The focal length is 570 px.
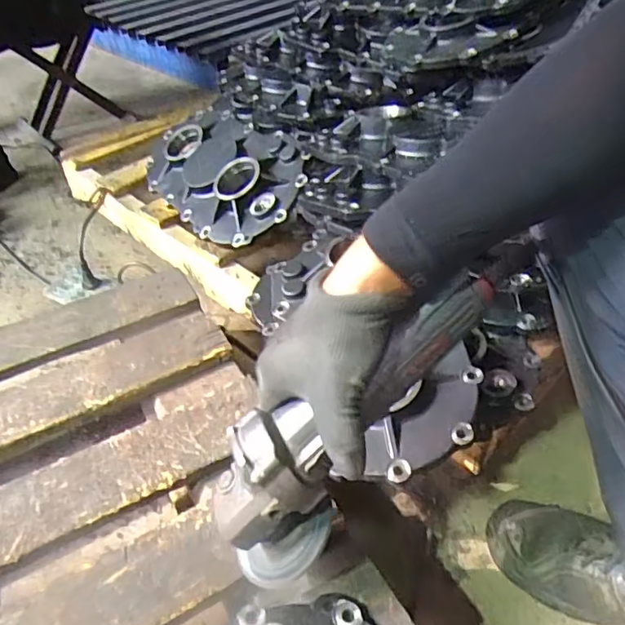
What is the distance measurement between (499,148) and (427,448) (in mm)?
327

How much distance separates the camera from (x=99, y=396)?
0.65 m

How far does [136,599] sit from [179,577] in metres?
0.04

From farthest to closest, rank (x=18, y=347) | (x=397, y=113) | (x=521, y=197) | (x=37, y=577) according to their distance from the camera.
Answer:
1. (x=397, y=113)
2. (x=18, y=347)
3. (x=37, y=577)
4. (x=521, y=197)

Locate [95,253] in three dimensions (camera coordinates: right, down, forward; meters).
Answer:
(-0.432, -0.118, 1.128)

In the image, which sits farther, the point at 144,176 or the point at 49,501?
the point at 144,176

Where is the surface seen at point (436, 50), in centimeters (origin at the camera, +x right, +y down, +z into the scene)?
(17.5, -36.9, 79.6)

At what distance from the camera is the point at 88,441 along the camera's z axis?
786mm

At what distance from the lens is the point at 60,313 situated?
2.490ft

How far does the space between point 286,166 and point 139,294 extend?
32.3 centimetres

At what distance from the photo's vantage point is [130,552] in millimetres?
514

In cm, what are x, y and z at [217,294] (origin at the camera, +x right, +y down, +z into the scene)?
(-16.3, -3.0, 97.0)

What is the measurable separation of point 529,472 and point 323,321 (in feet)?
1.60

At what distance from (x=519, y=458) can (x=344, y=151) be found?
1.563 ft

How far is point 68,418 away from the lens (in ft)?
2.08

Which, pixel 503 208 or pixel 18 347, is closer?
pixel 503 208

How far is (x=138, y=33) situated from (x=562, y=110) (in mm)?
1909

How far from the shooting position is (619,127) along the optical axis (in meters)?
0.31

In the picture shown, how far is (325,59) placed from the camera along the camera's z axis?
0.98 meters

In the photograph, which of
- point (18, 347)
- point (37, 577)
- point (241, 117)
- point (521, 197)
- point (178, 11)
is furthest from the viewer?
point (178, 11)

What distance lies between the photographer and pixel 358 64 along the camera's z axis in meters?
0.95

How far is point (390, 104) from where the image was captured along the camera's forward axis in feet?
2.88

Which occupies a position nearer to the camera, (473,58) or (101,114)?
(473,58)
